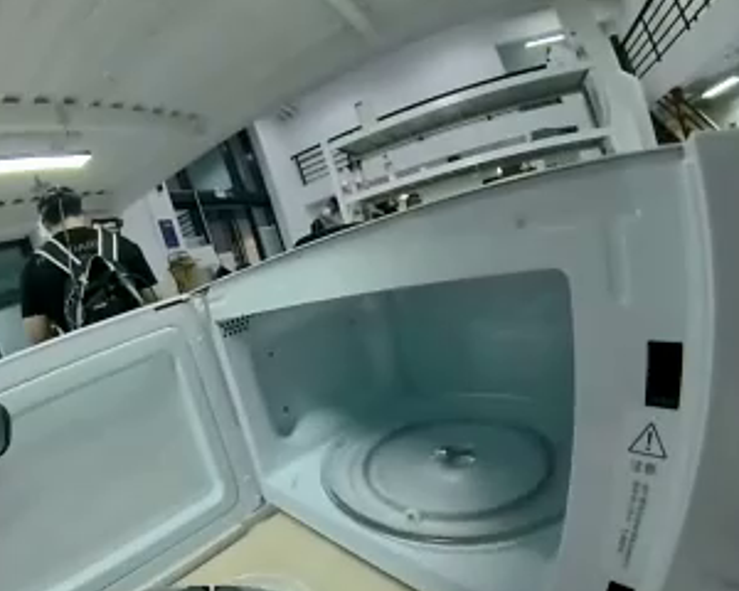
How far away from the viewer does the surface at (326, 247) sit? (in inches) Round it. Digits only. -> 8
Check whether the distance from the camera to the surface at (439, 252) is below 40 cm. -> Yes.
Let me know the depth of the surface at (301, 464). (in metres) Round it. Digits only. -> 0.37
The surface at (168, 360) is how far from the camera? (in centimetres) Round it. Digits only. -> 30
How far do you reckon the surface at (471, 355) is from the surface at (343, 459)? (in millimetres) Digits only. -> 197
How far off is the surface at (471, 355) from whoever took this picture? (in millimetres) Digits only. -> 464
